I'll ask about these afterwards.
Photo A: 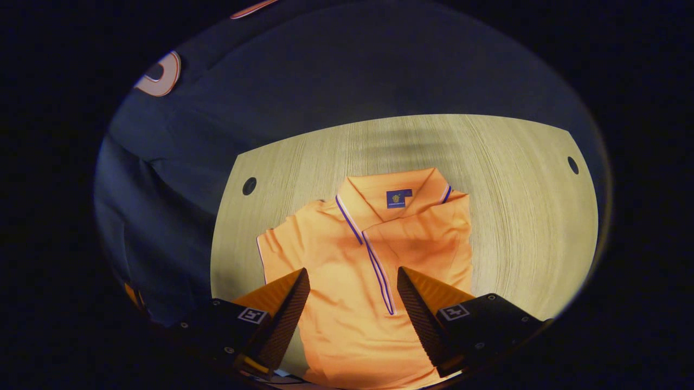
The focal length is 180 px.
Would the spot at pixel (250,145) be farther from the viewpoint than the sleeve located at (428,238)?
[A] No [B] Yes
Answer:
[B] Yes
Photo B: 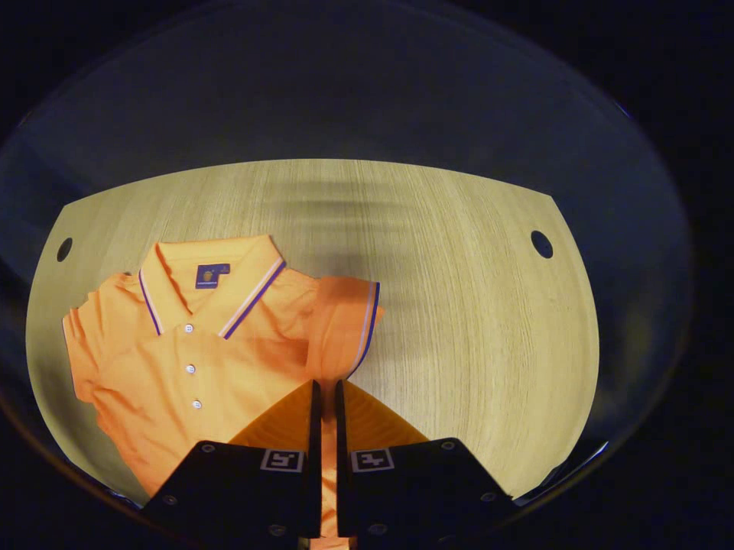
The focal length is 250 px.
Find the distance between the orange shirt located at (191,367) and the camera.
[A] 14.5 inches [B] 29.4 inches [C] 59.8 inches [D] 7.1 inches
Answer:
[D] 7.1 inches
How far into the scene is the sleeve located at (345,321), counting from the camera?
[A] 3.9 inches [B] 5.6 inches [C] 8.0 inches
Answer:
[B] 5.6 inches
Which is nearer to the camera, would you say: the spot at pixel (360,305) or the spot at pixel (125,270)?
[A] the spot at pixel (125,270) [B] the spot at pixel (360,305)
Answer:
[B] the spot at pixel (360,305)
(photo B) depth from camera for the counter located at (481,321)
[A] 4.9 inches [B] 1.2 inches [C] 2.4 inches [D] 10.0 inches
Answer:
[D] 10.0 inches
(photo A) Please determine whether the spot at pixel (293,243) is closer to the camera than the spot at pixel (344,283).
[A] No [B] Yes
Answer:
[A] No
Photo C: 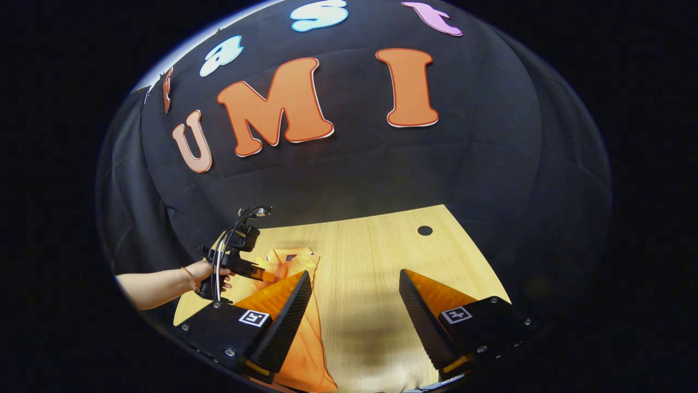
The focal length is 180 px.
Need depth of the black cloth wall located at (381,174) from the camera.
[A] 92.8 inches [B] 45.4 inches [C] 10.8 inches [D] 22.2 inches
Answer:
[D] 22.2 inches
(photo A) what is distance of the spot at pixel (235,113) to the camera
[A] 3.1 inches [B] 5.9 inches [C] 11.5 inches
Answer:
[C] 11.5 inches
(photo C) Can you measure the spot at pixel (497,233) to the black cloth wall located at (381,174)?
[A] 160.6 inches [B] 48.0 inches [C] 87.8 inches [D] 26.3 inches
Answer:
[D] 26.3 inches
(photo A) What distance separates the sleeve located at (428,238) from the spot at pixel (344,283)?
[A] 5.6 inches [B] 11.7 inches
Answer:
[A] 5.6 inches
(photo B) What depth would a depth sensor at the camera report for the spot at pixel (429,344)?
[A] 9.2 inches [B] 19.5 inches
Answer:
[A] 9.2 inches
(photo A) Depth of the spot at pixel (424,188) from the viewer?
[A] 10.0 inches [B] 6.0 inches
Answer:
[A] 10.0 inches
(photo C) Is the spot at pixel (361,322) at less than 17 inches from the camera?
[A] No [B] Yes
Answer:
[B] Yes
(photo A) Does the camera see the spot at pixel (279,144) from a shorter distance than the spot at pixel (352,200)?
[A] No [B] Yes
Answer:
[A] No
